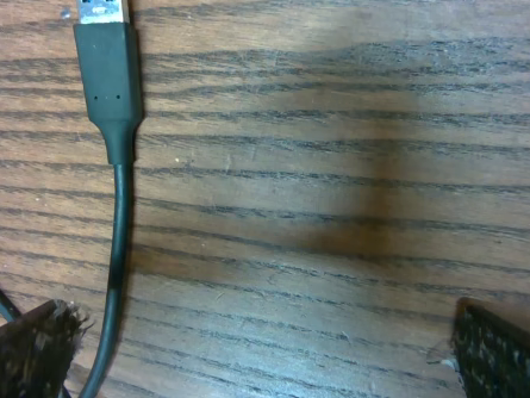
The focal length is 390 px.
Compared with the jaws, is the silver USB plug on the left or the right?
Answer:
left
How far should I advance the hand so its fingertips are level with the silver USB plug? Measure in cm.
Answer:
roughly 3.5 centimetres
How far is the silver USB plug from the tool's pointing line, up or down, in the wrist camera image? Measure in cm.
Answer:
7.2 centimetres up
